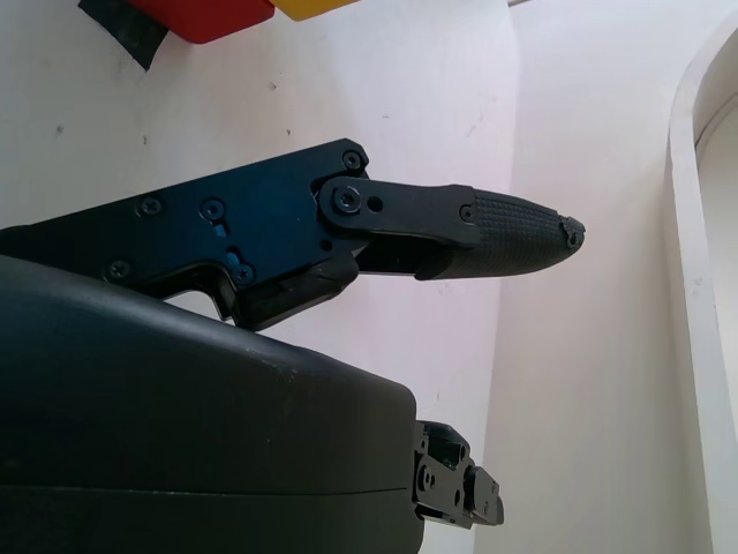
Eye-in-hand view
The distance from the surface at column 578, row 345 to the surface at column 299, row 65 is 27.7 in.
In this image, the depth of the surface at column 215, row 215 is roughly 3.2 in.
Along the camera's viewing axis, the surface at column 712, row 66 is 28.4 in out.
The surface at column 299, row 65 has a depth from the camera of 10.2 in.
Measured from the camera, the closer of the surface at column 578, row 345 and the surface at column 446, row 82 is the surface at column 446, row 82.
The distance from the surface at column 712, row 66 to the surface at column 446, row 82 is 21.4 in.
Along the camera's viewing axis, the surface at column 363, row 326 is 13.0 in out.
